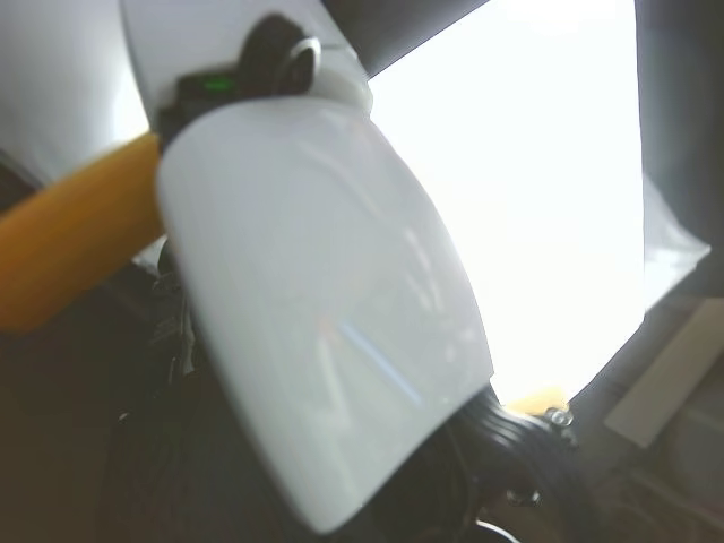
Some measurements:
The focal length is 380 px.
The range from the camera to the surface at <660, 508> is 162.0 cm.
Depth comparison of the surface at <559, 220> and the surface at <704, 467>: the farther is the surface at <704, 467>.
The surface at <575, 316> is at a depth of 56.0 cm.
In camera coordinates, the surface at <563, 259> has a depth of 49.7 cm.
Measured from the camera, the closer of the surface at <662, 79> and the surface at <649, 267> is the surface at <662, 79>.
Going straight from the surface at <662, 79> to the surface at <649, 267> covers 29.7 cm.
